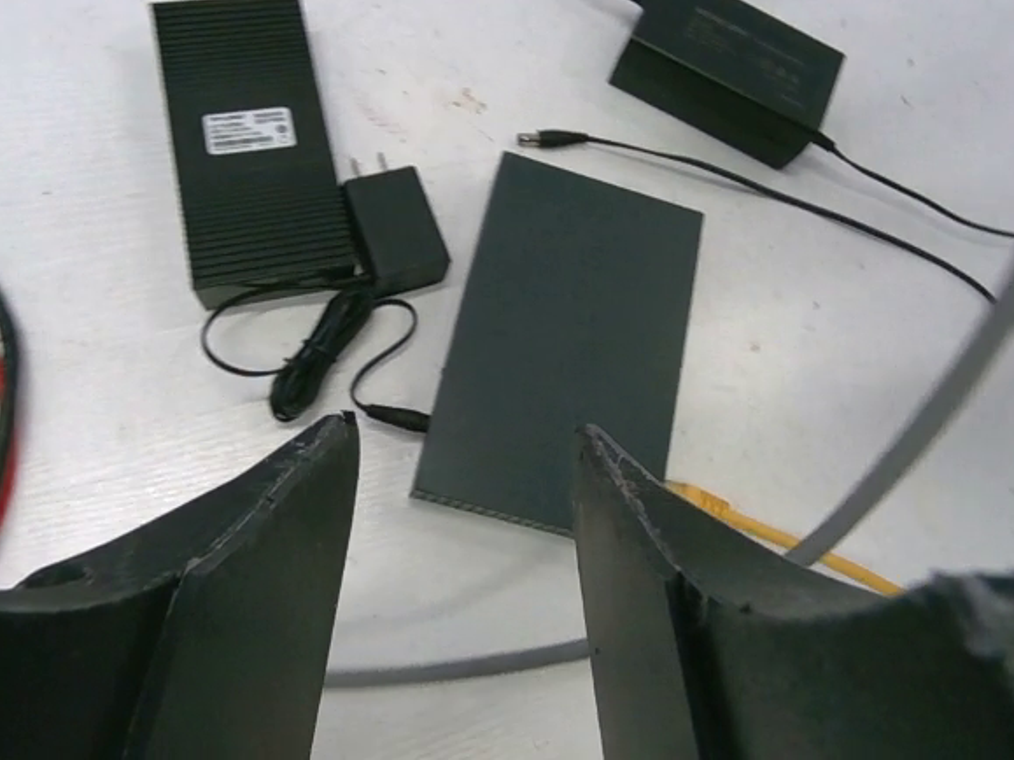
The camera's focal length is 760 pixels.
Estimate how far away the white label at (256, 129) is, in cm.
32.0
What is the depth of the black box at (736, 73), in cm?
37.1
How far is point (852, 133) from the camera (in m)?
0.418
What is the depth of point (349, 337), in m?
0.318
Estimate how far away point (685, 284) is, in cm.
34.2
